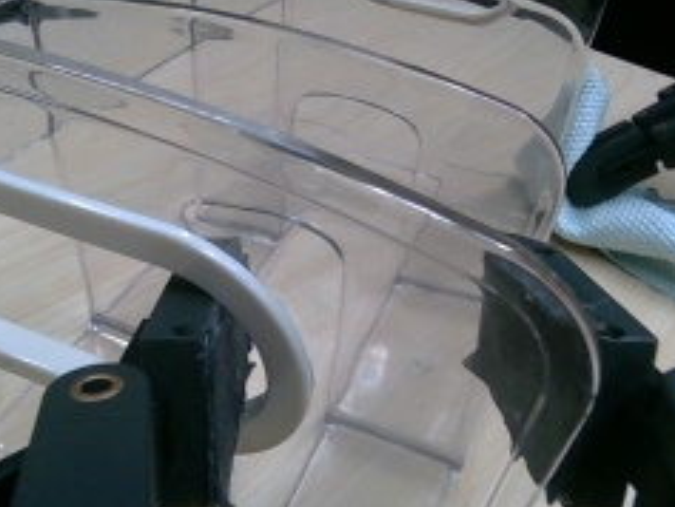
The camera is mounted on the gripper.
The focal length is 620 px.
does the spot at (x=588, y=428) sit closer to the lens than the spot at (x=568, y=143) does
[A] No
[B] Yes
[B] Yes
does the spot at (x=271, y=425) sit closer to the lens than the spot at (x=66, y=488) does
[A] Yes
[B] No
[B] No
does the spot at (x=673, y=425) sit closer to the lens than the spot at (x=573, y=200) does
[A] No
[B] Yes
[B] Yes
Can you tell if the spot at (x=588, y=234) is more than 70 cm away from the camera?
[A] No
[B] Yes
[A] No
